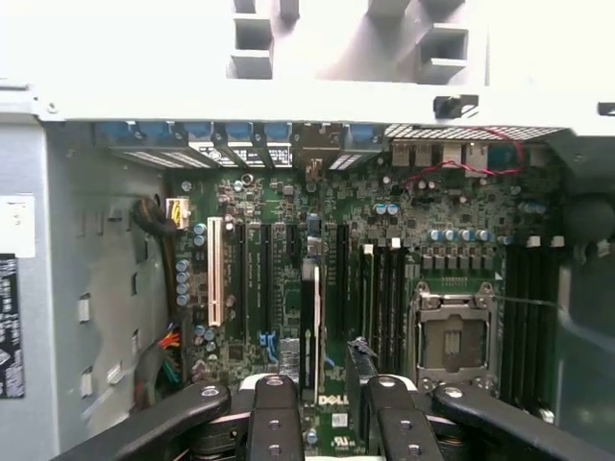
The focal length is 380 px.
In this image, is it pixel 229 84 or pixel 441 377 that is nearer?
pixel 229 84

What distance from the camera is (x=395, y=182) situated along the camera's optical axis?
0.309 m

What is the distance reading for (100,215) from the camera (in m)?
0.204

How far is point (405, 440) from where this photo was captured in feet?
0.253

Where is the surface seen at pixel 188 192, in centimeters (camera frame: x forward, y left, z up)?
(30.4, 9.5, 3.4)

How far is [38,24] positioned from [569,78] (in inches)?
17.69

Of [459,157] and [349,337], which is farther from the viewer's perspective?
[349,337]

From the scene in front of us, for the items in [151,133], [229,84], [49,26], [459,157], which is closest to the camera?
[229,84]

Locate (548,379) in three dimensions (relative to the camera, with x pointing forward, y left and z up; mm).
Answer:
(322, -208, -125)

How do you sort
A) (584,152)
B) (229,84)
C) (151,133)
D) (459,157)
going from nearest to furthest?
(229,84), (151,133), (584,152), (459,157)

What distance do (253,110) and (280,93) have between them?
0.013 metres

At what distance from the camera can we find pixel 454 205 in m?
0.312

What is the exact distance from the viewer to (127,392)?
9.29 inches

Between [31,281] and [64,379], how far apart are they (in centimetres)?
4.9

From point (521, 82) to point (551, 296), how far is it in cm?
18.8

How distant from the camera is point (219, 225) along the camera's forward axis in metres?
0.294

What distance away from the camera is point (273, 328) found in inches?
12.34

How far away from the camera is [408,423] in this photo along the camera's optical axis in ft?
0.276

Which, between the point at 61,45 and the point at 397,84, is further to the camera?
the point at 61,45

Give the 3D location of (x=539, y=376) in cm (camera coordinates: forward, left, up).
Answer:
(32.2, -20.0, -12.2)

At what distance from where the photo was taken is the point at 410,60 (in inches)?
12.55

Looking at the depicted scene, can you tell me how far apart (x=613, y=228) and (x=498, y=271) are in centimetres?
8.4

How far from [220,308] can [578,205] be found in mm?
293
